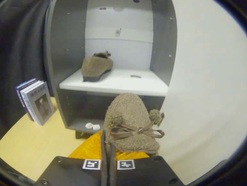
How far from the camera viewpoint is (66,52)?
0.29 m

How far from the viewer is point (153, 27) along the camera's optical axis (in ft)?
1.32

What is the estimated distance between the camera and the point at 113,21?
395 millimetres

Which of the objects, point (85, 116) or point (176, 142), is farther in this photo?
point (85, 116)

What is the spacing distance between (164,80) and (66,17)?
0.42m

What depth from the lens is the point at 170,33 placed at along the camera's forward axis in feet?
0.87

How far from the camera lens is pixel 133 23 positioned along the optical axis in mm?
403

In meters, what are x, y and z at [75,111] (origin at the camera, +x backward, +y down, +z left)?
(-0.420, 0.096, 0.207)

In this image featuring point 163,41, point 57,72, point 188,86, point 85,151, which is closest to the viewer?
point 85,151

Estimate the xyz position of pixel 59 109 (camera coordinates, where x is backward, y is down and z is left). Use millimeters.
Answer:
(-304, 67, 213)

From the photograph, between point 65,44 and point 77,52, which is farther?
point 77,52

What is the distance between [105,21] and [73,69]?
322 mm

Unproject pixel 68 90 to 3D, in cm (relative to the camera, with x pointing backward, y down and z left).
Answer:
(-34.2, -0.9, 19.7)

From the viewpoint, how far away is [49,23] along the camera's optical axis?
156 mm

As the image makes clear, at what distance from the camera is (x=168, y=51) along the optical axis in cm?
30.6

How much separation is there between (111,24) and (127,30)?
86mm

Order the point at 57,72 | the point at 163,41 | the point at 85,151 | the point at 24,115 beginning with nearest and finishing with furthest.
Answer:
the point at 85,151 < the point at 57,72 < the point at 163,41 < the point at 24,115

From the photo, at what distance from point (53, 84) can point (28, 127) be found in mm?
464

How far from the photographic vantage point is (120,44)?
0.46 metres

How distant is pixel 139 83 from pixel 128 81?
35 millimetres

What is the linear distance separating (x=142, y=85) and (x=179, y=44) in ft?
0.56

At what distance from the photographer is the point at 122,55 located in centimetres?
49.2

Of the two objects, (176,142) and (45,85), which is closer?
(176,142)
